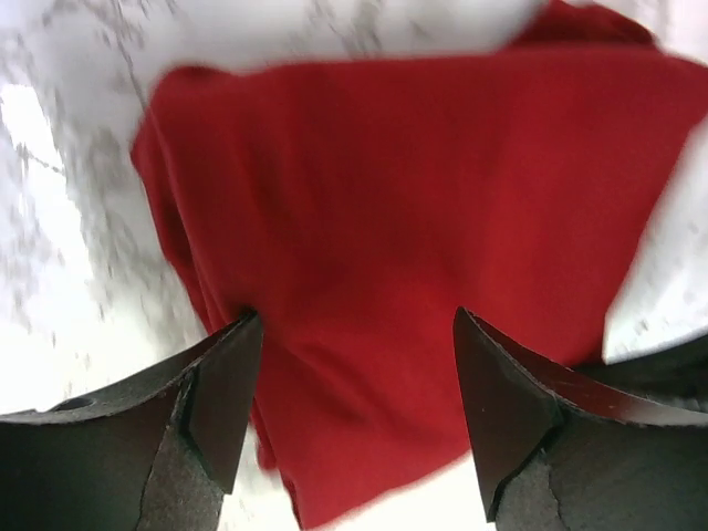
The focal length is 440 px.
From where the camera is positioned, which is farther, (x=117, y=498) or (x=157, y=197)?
(x=157, y=197)

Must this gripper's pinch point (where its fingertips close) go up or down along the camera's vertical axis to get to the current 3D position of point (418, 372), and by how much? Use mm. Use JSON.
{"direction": "down", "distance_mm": 29}

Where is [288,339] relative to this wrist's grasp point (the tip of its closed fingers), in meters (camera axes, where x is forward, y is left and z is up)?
(0.017, 0.026, -0.009)

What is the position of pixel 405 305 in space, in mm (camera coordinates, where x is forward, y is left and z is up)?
(181, -19, -16)

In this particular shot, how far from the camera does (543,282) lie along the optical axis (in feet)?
0.666

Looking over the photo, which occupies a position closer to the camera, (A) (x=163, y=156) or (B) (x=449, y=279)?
(A) (x=163, y=156)

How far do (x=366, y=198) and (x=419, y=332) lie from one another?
0.220 ft

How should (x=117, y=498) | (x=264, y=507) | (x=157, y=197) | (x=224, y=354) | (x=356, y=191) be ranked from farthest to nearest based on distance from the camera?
(x=264, y=507) → (x=356, y=191) → (x=157, y=197) → (x=224, y=354) → (x=117, y=498)

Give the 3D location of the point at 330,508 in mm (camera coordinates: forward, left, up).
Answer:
(221, 15, -124)

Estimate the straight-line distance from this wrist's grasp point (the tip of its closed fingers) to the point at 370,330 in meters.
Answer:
0.030

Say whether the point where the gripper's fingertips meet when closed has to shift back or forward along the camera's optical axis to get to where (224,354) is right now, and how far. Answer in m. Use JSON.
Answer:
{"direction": "back", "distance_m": 0.041}

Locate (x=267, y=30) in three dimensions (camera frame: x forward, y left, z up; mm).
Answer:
(131, 28, 72)

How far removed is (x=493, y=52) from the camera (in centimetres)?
15.3

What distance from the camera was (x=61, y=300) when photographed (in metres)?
0.143

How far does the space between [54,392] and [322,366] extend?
0.325 feet

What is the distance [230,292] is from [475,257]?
10.1 centimetres

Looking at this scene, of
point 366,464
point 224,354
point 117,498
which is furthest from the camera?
point 366,464

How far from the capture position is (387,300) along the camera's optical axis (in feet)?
0.580

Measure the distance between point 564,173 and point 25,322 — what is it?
0.206 metres

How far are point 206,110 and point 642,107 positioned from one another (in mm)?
165

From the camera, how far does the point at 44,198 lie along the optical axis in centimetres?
12.7

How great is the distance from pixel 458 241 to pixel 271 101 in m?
0.092

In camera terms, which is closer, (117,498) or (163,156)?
(117,498)

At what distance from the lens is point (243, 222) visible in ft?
0.445

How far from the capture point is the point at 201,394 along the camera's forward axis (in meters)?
0.094

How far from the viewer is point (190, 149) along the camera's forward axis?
0.396ft

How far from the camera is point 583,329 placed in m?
0.225
